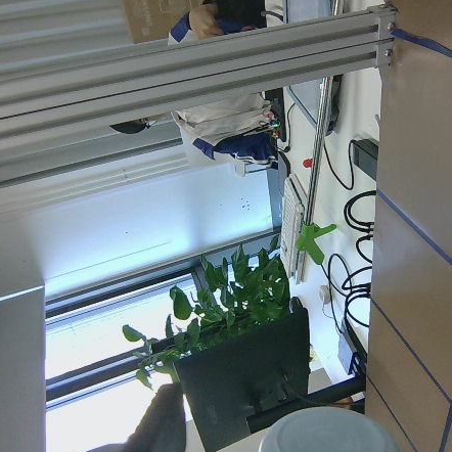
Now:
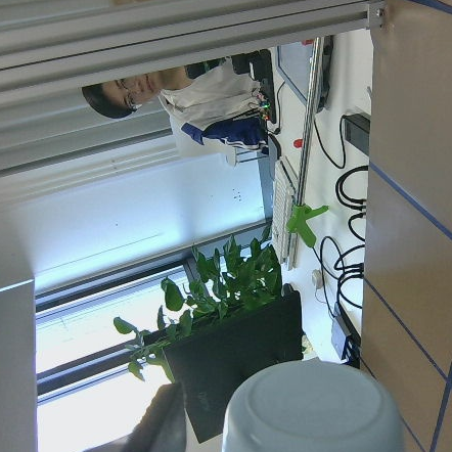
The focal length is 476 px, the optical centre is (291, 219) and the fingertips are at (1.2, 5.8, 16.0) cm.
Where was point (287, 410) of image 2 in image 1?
[308, 451]
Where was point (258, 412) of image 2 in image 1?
out of view
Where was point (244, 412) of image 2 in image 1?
out of view
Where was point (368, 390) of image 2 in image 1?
[375, 437]
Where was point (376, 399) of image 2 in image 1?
[382, 444]
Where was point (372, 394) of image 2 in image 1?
[378, 440]
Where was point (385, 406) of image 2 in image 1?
[388, 450]
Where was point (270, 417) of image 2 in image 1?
out of view
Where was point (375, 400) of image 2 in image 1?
[381, 445]
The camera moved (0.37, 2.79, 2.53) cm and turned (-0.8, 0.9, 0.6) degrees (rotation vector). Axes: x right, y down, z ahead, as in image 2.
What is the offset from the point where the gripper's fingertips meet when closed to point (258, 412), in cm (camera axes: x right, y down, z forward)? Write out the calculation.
Same point in image 1: out of view, so can't triangulate
Depth ≈ 14.3 cm
Right of the camera = (x - centre x) × depth / focal length = (258 - 291) × 14.3 / 476 = -1.0 cm
Down from the camera = (y - centre y) × depth / focal length = (412 - 219) × 14.3 / 476 = 5.8 cm
From the fingertips = (right, down, depth) - fingertips = (-1.0, 5.8, 14.3) - (1.2, 5.8, 16.0) = (-2.2, 0.0, -1.7) cm
Is that point where the fingertips would close? maybe
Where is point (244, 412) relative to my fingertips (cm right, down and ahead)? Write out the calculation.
Same point in image 1: out of view, so can't triangulate
Depth ≈ 14.5 cm
Right of the camera = (x - centre x) × depth / focal length = (244 - 291) × 14.5 / 476 = -1.4 cm
Down from the camera = (y - centre y) × depth / focal length = (412 - 219) × 14.5 / 476 = 5.9 cm
From the fingertips = (right, down, depth) - fingertips = (-1.4, 5.9, 14.5) - (1.2, 5.8, 16.0) = (-2.6, 0.1, -1.5) cm
Is that point where the fingertips would close? maybe
